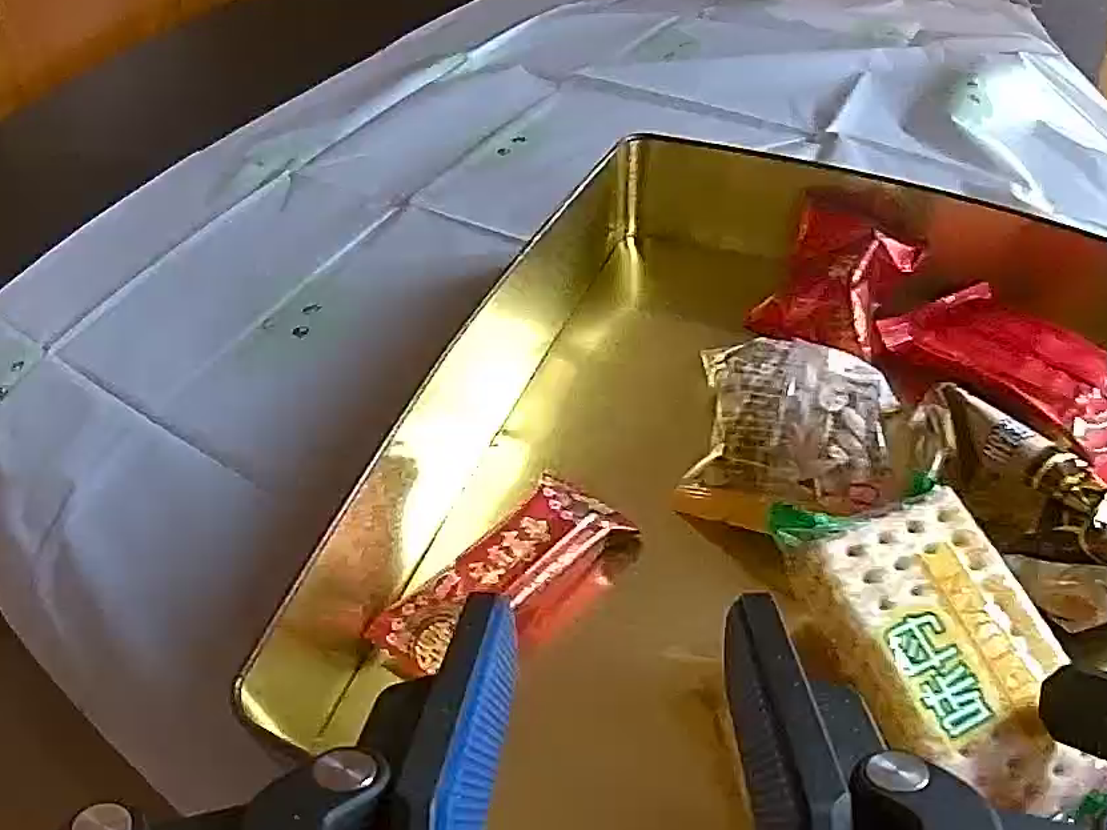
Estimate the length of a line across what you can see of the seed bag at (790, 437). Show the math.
Physical size ≈ 5.6 cm
Opposite edges: (711, 422), (890, 457)
Size in pixels = √((890 - 711)² + (457 - 422)²) = 182 px
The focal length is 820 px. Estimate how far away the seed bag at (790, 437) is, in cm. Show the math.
Distance from the camera = focal length · physical size / size in pixels = 820 · 5.6 / 182 = 25.2 cm
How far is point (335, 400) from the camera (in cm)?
28.9
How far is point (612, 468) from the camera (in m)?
0.27
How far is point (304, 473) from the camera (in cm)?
26.4
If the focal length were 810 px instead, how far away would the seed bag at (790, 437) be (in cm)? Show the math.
Distance from the camera = focal length · physical size / size in pixels = 810 · 5.6 / 182 = 24.9 cm
